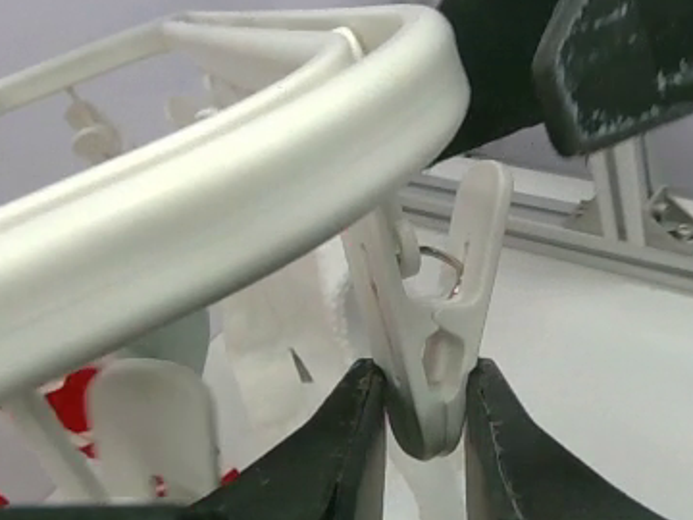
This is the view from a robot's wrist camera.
Prompt: Estimate the camera's range to the surface at (513, 428).
Response: Approximately 102mm.

Prompt: Next: the surface at (376, 249) or the surface at (624, 230), which is closer to the camera?
Response: The surface at (376, 249).

Prompt: Give me the range from the camera to the surface at (310, 147).
Response: Approximately 83mm.

Prompt: depth of the surface at (355, 465)
Response: Approximately 93mm.

